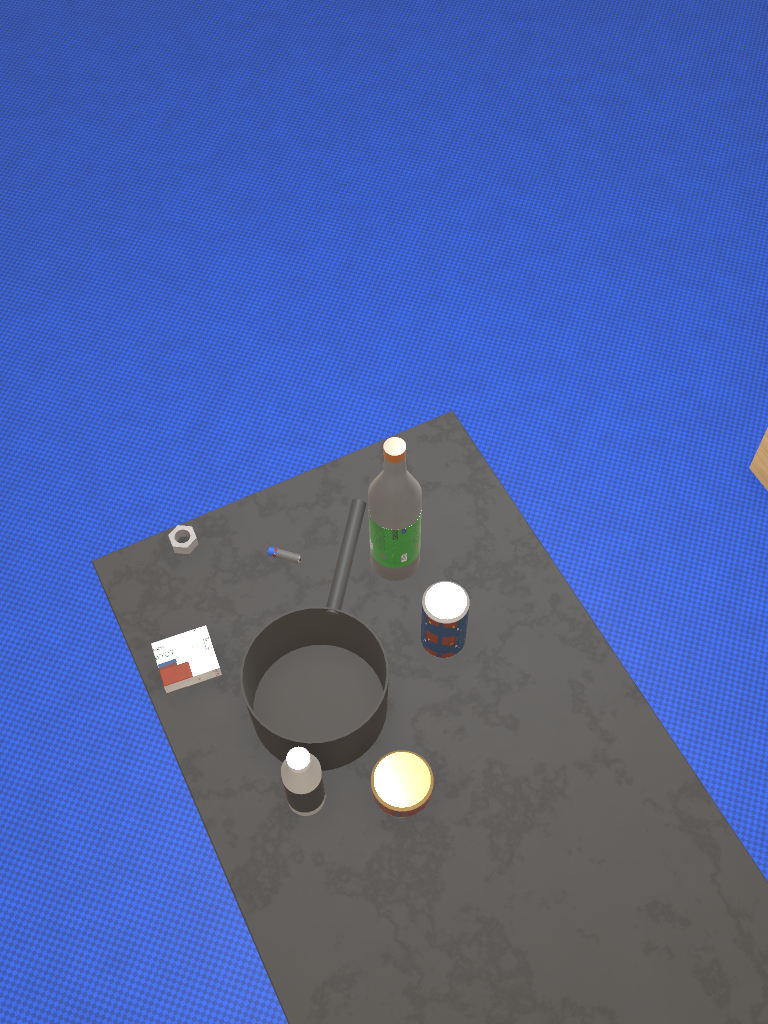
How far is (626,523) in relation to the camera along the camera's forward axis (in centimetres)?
266.5

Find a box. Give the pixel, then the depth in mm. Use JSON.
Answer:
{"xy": [186, 659], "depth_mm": 1675}

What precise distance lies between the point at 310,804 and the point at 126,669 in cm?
104.6

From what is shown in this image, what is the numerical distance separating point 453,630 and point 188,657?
0.39 metres

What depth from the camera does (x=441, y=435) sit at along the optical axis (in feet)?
6.27

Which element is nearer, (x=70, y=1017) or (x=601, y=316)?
(x=70, y=1017)

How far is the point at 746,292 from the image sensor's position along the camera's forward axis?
3.03m

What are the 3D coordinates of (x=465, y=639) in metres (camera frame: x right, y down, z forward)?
(0.119, 0.187, 1.705)

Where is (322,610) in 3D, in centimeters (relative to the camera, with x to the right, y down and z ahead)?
(-8.6, 13.7, 162.1)

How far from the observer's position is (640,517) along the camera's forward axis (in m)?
2.67

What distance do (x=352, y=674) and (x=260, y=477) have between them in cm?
113.0

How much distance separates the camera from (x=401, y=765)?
157.9 cm

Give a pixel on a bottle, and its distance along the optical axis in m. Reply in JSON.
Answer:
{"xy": [395, 516], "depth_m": 1.612}

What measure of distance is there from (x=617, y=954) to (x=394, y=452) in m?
0.70

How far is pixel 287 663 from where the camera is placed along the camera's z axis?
66.70 inches

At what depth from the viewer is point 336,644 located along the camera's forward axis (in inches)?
67.03

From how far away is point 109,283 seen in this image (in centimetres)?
307.1

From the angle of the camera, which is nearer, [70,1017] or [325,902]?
[325,902]

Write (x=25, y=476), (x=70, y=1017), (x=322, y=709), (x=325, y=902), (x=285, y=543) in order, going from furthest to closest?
(x=25, y=476) > (x=70, y=1017) > (x=285, y=543) > (x=322, y=709) > (x=325, y=902)
